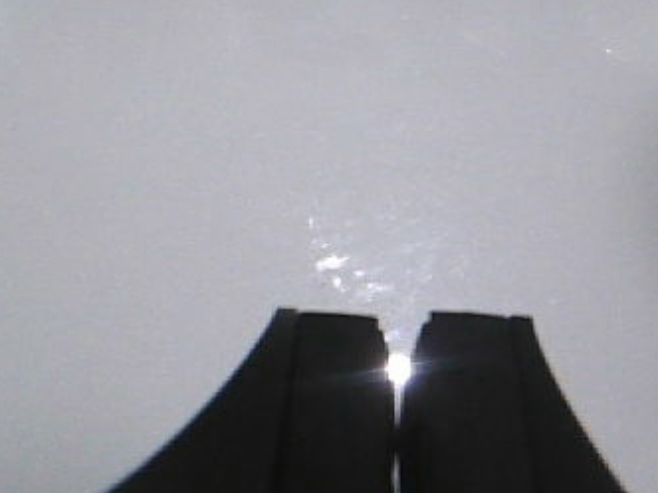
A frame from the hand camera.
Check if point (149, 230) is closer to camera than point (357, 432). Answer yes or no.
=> No.
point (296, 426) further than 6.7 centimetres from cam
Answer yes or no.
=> Yes.
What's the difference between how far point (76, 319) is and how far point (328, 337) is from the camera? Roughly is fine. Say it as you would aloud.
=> Thirty-four centimetres.
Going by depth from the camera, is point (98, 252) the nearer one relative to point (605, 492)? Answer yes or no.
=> No.
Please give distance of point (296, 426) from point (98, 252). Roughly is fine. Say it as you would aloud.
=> Forty centimetres.
